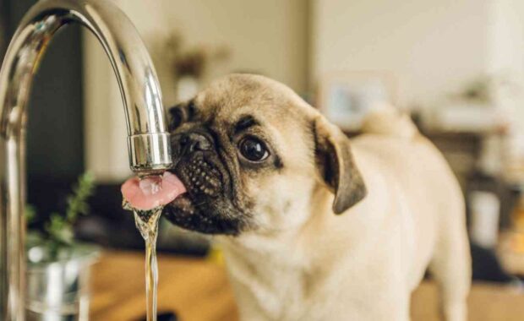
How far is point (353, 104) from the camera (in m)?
1.97
